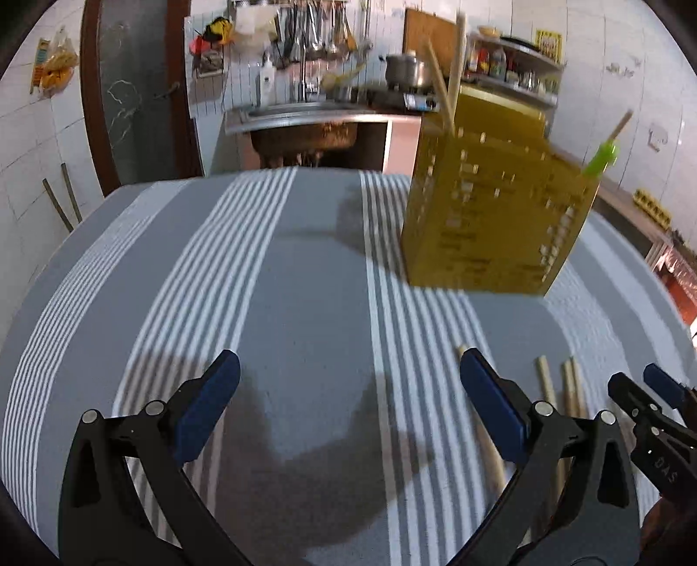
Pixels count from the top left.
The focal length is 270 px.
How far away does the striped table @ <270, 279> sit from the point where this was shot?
approx. 8.5 inches

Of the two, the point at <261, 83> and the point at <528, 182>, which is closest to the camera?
the point at <528, 182>

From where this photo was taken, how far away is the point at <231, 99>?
approx. 42.1 inches

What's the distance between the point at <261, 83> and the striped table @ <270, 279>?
approx. 51.5 inches

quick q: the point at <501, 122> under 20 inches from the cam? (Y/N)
Y

